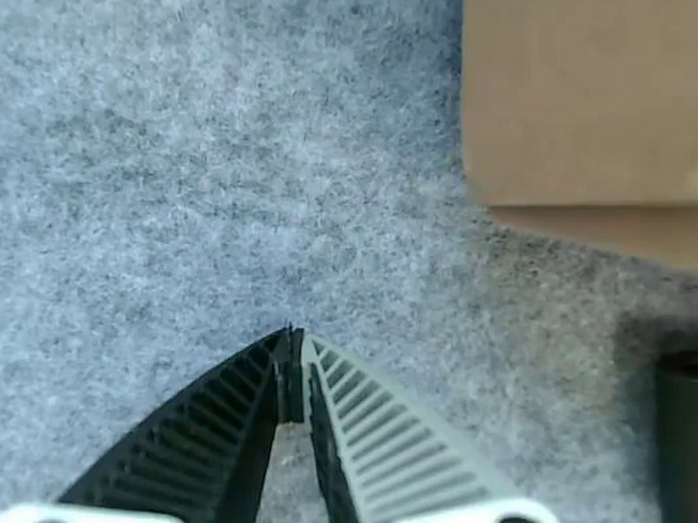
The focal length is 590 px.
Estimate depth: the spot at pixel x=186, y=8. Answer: 4.4 inches
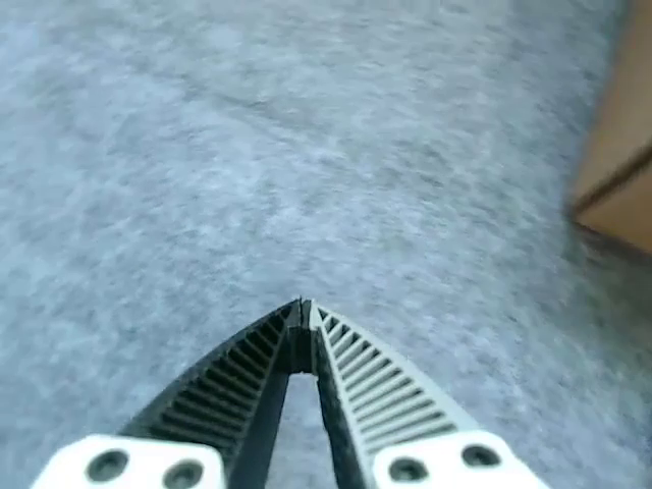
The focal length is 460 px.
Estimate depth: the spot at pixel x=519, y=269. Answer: 6.1 inches
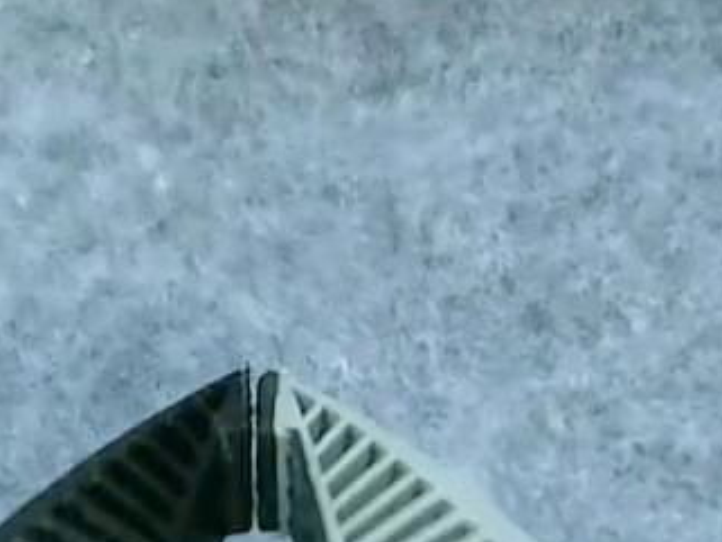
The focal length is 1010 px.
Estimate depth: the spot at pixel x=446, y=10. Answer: 5.3 inches
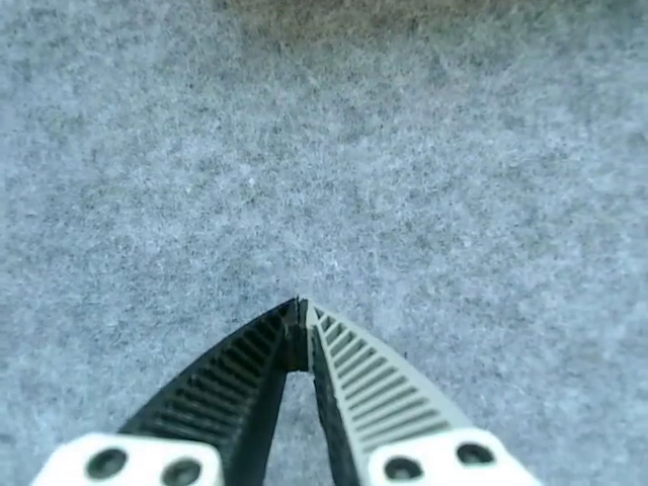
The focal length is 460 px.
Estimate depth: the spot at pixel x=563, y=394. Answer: 5.0 inches
